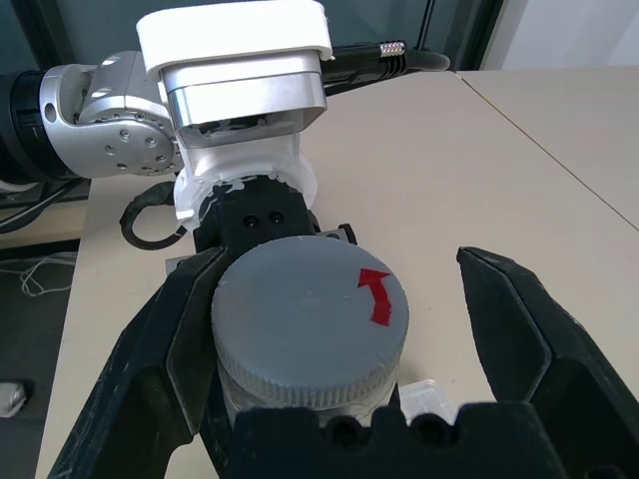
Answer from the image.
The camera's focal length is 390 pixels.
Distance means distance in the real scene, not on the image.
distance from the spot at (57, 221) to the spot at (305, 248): 1249 mm
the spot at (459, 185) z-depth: 476 mm
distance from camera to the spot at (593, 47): 1283 mm
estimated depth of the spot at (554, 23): 1287 mm
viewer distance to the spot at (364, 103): 619 mm
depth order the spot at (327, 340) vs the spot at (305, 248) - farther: The spot at (305, 248)
